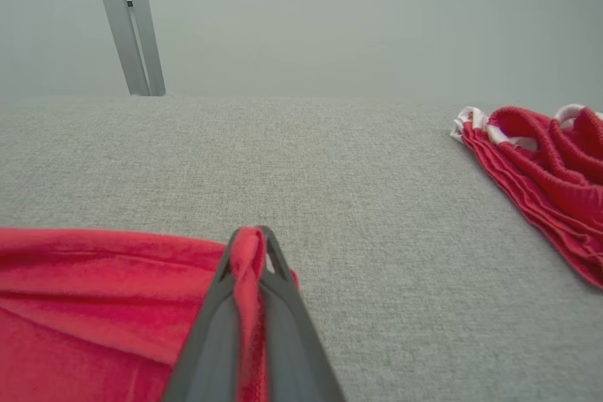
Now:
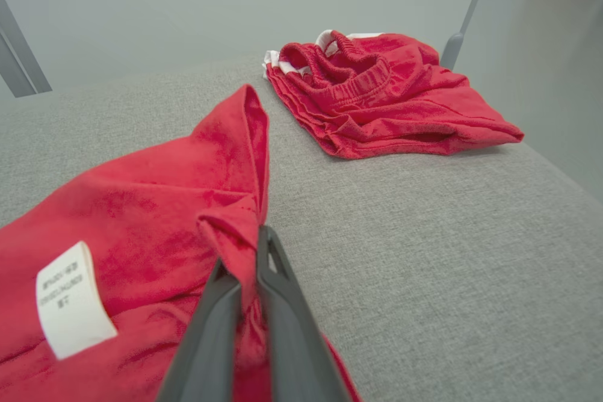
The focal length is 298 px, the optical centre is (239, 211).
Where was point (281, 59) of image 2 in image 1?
[491, 122]
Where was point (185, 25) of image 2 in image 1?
[317, 47]
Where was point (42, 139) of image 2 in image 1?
[192, 162]
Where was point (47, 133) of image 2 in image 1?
[196, 155]
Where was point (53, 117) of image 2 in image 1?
[200, 134]
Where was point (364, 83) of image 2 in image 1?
out of view
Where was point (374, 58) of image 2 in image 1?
out of view
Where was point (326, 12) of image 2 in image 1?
[475, 60]
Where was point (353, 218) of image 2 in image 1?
out of view
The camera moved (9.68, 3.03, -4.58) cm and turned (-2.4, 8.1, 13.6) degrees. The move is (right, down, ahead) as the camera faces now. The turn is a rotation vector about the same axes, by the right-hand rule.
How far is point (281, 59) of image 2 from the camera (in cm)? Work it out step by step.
In image 1: (491, 122)
Lens distortion: too large to triangulate
Depth by eye ≈ 28.3 cm
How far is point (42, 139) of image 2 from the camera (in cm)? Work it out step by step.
In image 1: (192, 162)
Lens distortion: small
With the camera's turn undone = (192, 162) rotated by (2.4, -8.1, -13.6) degrees = (135, 165)
Parallax in x = 135 - 42 = 93 px
Pixels from centre = 135 - 239 = -104 px
Depth = (focal length * move right - pixels from centre * move ahead) / parallax = (298 * 9.68 - (-104) * (-4.58)) / 93 = (2884.64 - 476.32) / 93 = 2408.32 / 93 = 25.9 cm
